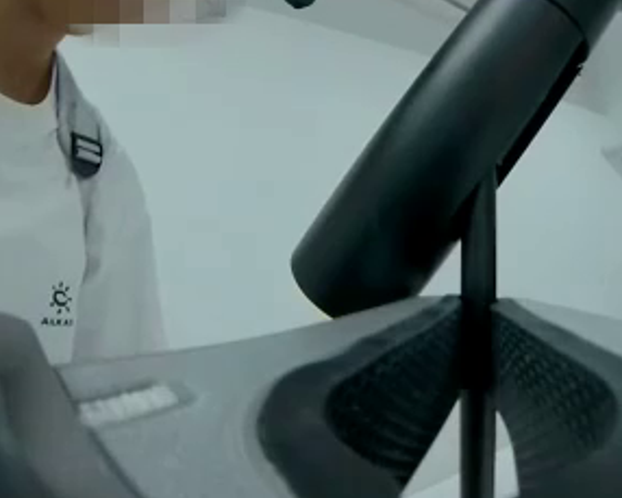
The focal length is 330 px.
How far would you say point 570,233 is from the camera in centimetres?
176.4

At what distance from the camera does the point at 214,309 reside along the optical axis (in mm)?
1276

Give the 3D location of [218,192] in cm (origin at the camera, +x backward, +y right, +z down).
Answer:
(-134.3, -35.5, -20.0)

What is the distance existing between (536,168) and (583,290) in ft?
2.984

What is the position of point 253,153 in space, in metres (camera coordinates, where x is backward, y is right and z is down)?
(-1.401, -0.249, -0.375)

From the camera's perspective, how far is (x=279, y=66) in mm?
1501

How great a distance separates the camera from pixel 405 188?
0.367ft

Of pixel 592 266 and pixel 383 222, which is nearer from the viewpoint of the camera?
pixel 383 222

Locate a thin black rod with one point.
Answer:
[477,394]

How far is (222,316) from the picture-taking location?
1280 millimetres

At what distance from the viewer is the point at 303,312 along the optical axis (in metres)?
1.342

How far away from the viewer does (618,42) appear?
5.978 ft

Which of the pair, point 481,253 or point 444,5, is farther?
point 444,5

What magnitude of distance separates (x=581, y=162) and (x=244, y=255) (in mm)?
2539

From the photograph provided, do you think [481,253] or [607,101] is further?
[607,101]

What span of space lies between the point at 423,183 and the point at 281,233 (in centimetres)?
127.7

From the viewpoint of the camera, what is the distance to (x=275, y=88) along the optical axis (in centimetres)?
147.7

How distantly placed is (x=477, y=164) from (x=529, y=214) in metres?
2.019
